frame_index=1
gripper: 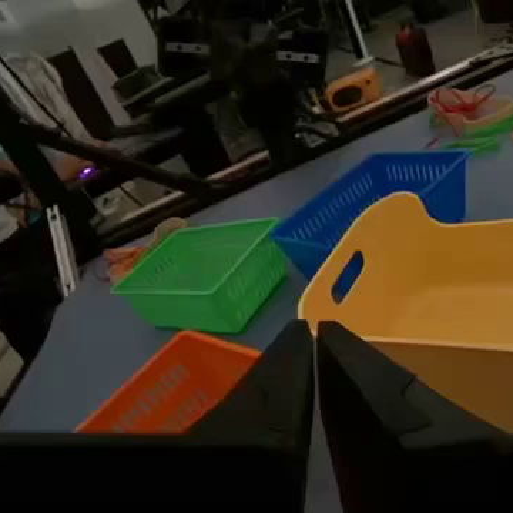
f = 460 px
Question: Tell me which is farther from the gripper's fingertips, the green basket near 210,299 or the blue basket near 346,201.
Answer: the blue basket

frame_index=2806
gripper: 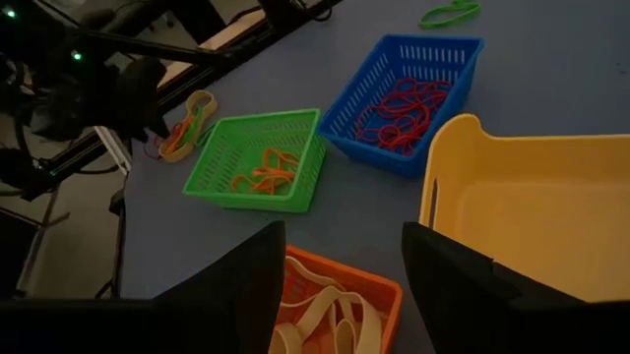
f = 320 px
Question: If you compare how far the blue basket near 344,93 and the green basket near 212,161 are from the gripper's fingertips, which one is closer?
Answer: the blue basket

